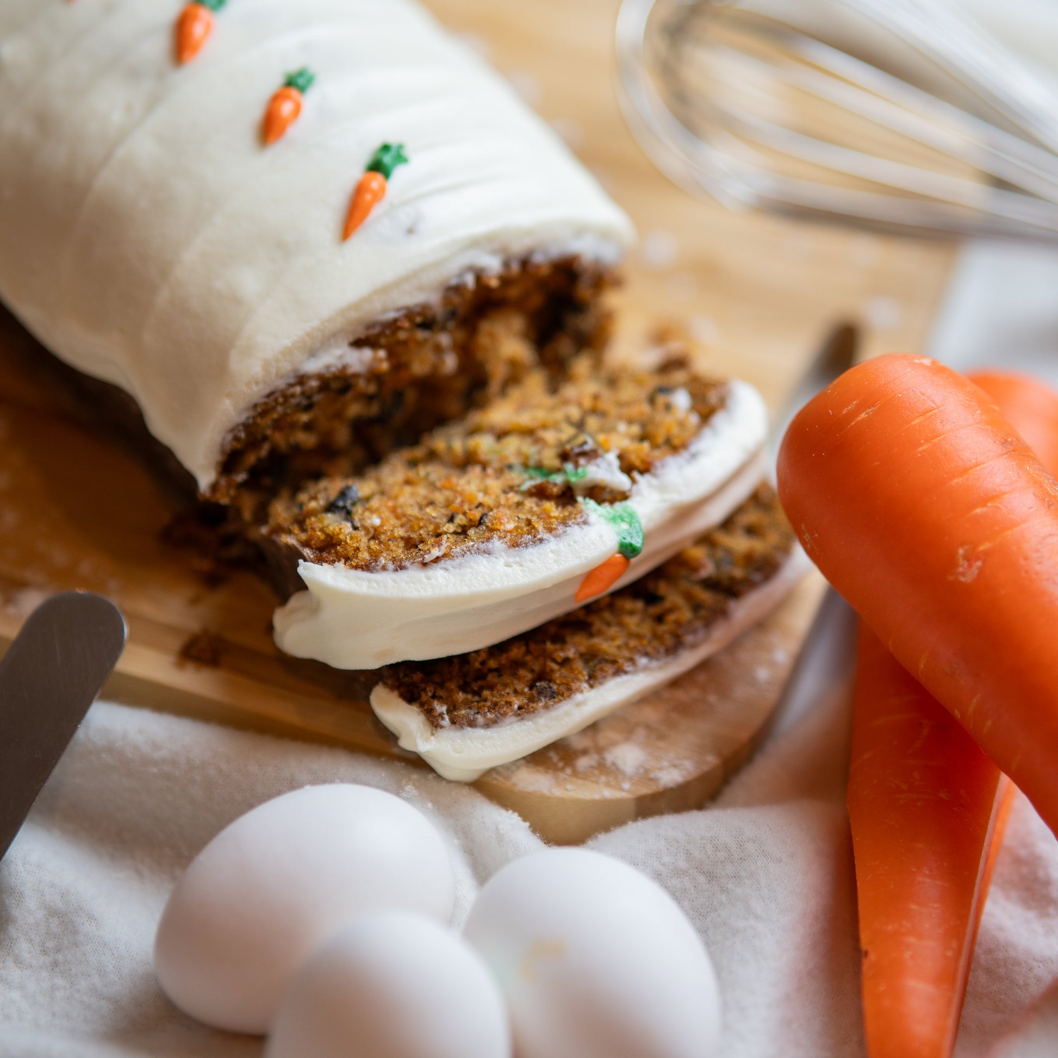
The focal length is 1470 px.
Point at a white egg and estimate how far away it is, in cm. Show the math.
Position in the image: (292, 896)
Edge pixels: (159, 981), (421, 814)
Size in the image = √((421 − 159)² + (981 − 814)²) = 311 px
True size ≈ 5.4 cm
Depth = focal length × true size ÷ size in the image = 1470 × 5.4 ÷ 311 = 25.5 cm
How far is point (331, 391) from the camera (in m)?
0.314
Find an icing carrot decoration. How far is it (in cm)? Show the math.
Position in the image: (624, 548)
Edge pixels: (592, 598), (627, 504)
Size in the image = √((627 − 592)² + (598 − 504)²) = 100 px
True size ≈ 2.0 cm
Depth = focal length × true size ÷ size in the image = 1470 × 2.0 ÷ 100 = 29.4 cm
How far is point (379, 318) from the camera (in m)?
0.308
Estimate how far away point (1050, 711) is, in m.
0.266
